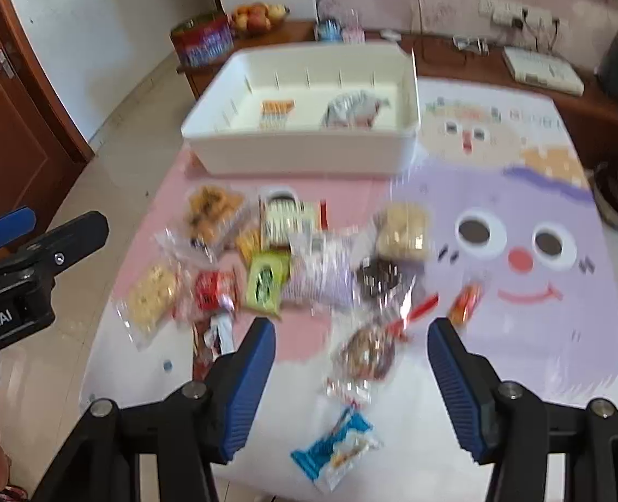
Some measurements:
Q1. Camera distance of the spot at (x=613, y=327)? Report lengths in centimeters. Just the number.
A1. 25.3

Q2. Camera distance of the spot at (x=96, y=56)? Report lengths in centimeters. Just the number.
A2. 156.7

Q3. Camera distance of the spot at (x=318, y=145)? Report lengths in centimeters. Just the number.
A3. 38.0

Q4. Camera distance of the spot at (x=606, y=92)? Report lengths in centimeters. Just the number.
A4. 88.2

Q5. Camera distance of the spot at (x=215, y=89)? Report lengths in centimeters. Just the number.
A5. 46.8

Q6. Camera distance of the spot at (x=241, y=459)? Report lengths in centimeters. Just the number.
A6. 27.4

